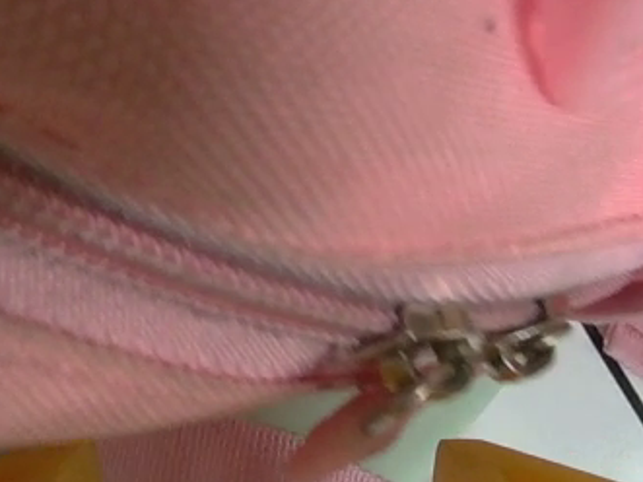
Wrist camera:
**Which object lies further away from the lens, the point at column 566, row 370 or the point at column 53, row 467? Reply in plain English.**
Between the point at column 566, row 370 and the point at column 53, row 467, the more distant from the lens is the point at column 566, row 370.

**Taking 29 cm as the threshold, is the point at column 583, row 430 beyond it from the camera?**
no

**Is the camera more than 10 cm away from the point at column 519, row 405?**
yes

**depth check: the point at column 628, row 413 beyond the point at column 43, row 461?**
yes

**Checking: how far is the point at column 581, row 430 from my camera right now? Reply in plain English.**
The estimated depth of the point at column 581, row 430 from the camera is 20.8 cm.

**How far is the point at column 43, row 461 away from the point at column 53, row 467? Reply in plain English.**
Going straight from the point at column 43, row 461 to the point at column 53, row 467 covers 0.2 cm.

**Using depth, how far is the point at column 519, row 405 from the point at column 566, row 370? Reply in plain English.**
Measured point to point, the point at column 519, row 405 and the point at column 566, row 370 are 1.8 cm apart.

